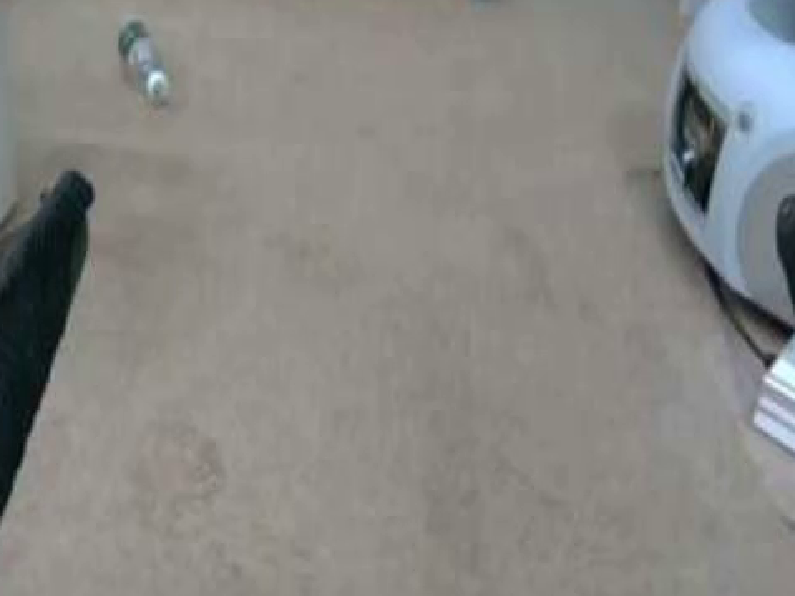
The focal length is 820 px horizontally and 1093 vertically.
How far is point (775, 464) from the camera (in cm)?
79.1
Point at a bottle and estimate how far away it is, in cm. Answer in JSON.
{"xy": [140, 57], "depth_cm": 131.6}
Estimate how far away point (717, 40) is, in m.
1.00
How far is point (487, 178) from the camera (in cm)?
119.2
